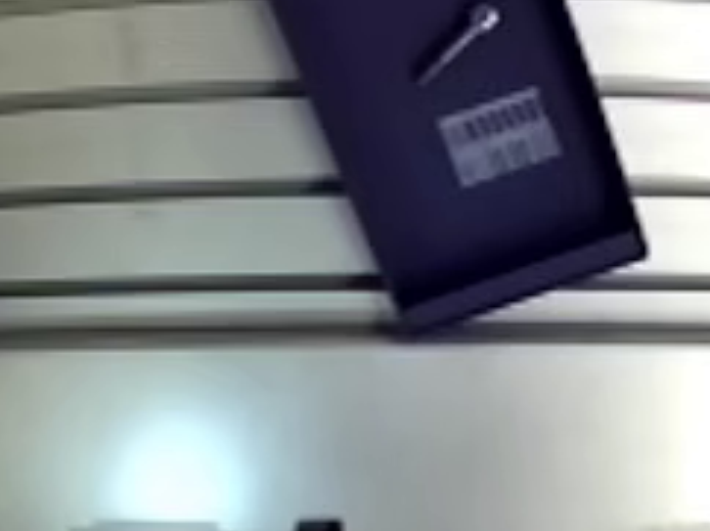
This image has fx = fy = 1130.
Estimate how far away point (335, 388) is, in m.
0.582
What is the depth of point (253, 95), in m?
0.533
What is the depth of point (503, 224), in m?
0.550
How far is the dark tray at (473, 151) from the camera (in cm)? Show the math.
Physical size ≈ 12.8 cm
Edges: (327, 140), (580, 46)
Apparent size = √((580 - 327)² + (140 - 46)²) = 270 px
Distance = focal length · physical size / apparent size = 1130 · 12.8 / 270 = 53.6 cm
